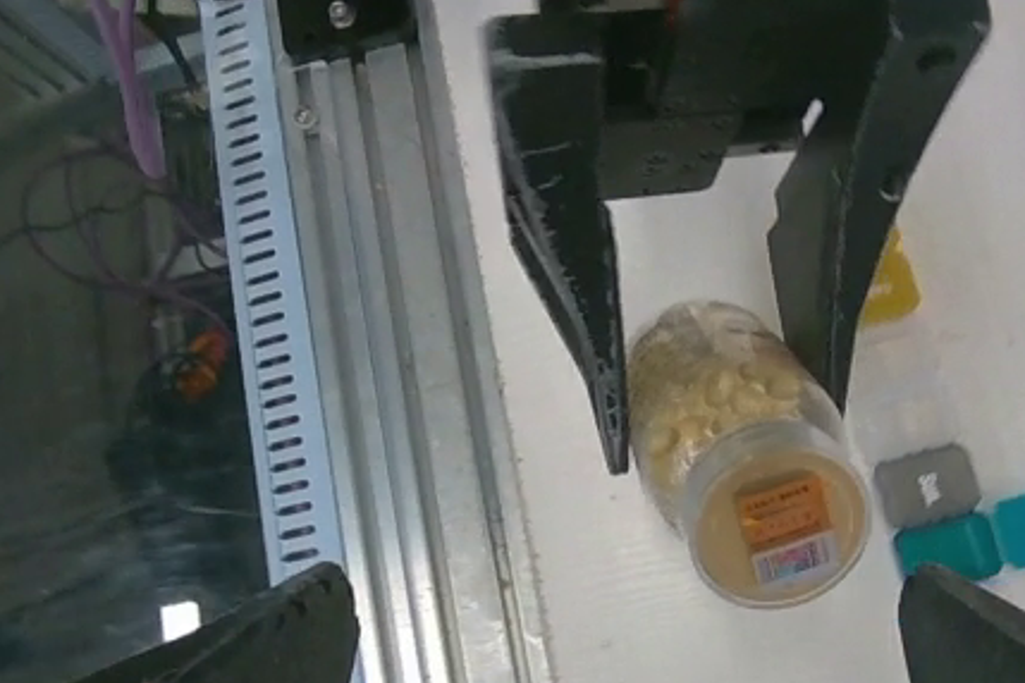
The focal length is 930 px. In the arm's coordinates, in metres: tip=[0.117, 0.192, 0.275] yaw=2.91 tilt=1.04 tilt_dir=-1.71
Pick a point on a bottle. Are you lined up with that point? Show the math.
Bottle: at (749, 454)
Spot straight below the gripper: (729, 600)
Gap right in the picture ≈ 0.018 m
Gap up in the picture ≈ 0.026 m
Picture right, in the arm's axes = (cos(yaw), sin(yaw)) = (cos(2.91), sin(2.91)) = (-0.973, 0.230)
Picture up, in the arm's axes = (-sin(yaw), cos(yaw)) = (-0.230, -0.973)
Move = gap right × picture right + gap up × picture up = 0.018 × (-0.973, 0.230) + 0.026 × (-0.230, -0.973) = (-0.023, -0.021) m
New position = tip + move = (0.117, 0.192) + (-0.023, -0.021) = (0.094, 0.171) m
Distance to move = √((-0.023)² + (-0.021)²) = 0.031 m
Lined up (within 0.02 m)? 0.031 ≥ 0.02, so no
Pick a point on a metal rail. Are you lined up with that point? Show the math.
Metal rail: at (350, 371)
Spot straight below the gripper: (729, 600)
Gap right in the picture ≈ -0.182 m
Gap up in the picture ≈ 0.109 m
Picture right, in the arm's axes = (cos(yaw), sin(yaw)) = (cos(2.91), sin(2.91)) = (-0.973, 0.230)
Picture up, in the arm's axes = (-sin(yaw), cos(yaw)) = (-0.230, -0.973)
Move = gap right × picture right + gap up × picture up = -0.182 × (-0.973, 0.230) + 0.109 × (-0.230, -0.973) = (0.152, -0.148) m
New position = tip + move = (0.117, 0.192) + (0.152, -0.148) = (0.269, 0.044) m
Distance to move = √(0.152² + (-0.148)²) = 0.212 m
Lined up (within 0.02 m)? 0.212 ≥ 0.02, so no
